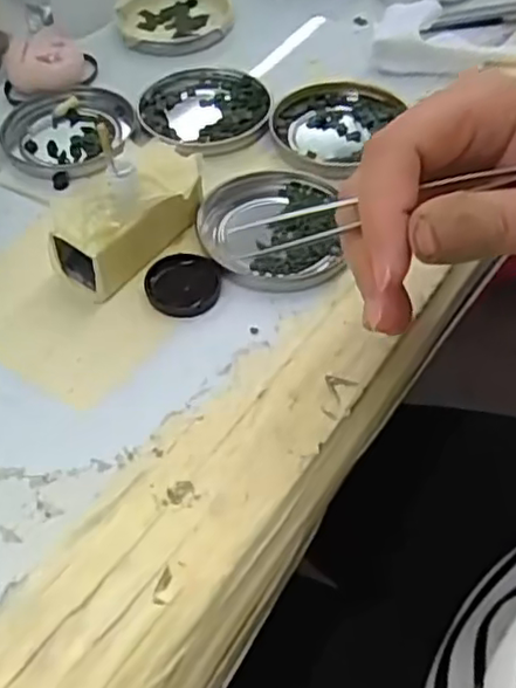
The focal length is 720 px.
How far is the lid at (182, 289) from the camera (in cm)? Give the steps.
Edge pixels: (144, 285), (221, 285)
True size ≈ 3.7 cm
Size in pixels = 221 - 144 = 77 px
Distance from the camera = focal length * true size / size in pixels = 720 * 3.7 / 77 = 34.6 cm
